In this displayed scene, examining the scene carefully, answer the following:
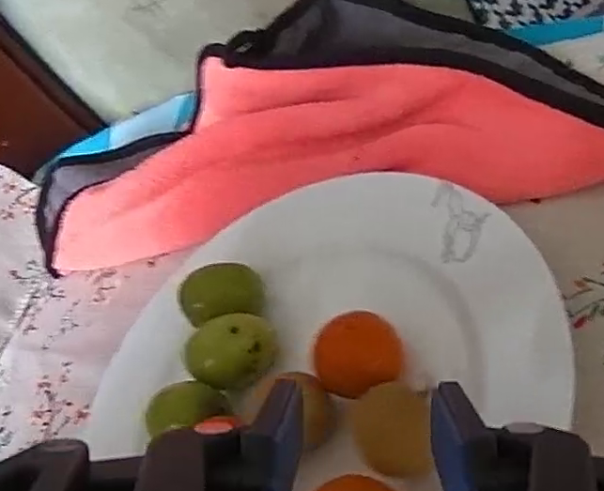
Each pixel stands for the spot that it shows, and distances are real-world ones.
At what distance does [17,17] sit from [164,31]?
13.7 centimetres

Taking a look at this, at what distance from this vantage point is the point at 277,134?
31.6 cm

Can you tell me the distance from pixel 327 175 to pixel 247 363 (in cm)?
9.4

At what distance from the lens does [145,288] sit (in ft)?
1.153

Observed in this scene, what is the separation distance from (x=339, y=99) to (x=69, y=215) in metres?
0.156

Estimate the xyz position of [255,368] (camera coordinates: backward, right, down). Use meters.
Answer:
(-0.256, -0.018, 0.045)

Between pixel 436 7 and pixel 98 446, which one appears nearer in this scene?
pixel 98 446

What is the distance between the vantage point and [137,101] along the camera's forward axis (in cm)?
50.6

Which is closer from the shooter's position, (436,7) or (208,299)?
(208,299)

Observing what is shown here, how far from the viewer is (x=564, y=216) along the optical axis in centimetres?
23.6

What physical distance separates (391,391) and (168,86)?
0.335m

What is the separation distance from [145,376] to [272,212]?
3.58 inches

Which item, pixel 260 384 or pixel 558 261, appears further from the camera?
pixel 260 384

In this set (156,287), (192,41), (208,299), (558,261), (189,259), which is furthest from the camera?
(192,41)

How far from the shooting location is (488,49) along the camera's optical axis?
0.913ft

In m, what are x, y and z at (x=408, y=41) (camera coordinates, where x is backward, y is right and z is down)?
(-0.306, 0.047, -0.093)

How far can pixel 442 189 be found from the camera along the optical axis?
256 mm

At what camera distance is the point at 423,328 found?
238 mm

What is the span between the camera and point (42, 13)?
45.7cm

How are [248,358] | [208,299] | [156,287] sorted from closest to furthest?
[248,358] → [208,299] → [156,287]

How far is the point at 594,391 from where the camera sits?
19.5 cm

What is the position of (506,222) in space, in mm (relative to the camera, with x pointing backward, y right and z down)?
(-230, 69, -8)

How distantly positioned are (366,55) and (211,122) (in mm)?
98
